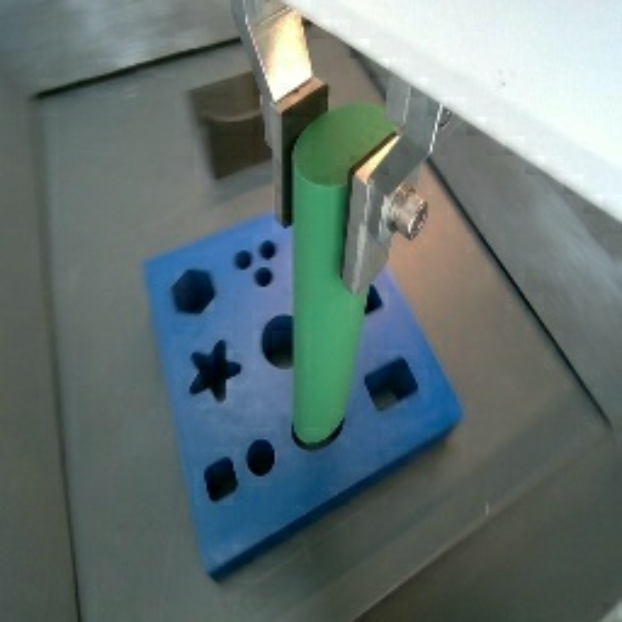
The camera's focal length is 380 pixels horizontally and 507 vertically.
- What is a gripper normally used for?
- It is used to grasp, hold and move objects.
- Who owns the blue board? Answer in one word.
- Unknown
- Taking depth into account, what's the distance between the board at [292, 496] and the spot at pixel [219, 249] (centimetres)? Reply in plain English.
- A string stretched from the board at [292, 496] to the spot at pixel [219, 249] would measure 20.0 cm.
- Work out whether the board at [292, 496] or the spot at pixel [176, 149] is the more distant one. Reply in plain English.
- Measured from the camera, the farther of the board at [292, 496] and the spot at pixel [176, 149] is the spot at pixel [176, 149].
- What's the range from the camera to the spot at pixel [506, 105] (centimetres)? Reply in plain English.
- The spot at pixel [506, 105] sits 6.7 cm from the camera.
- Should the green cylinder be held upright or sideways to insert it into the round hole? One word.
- Upright
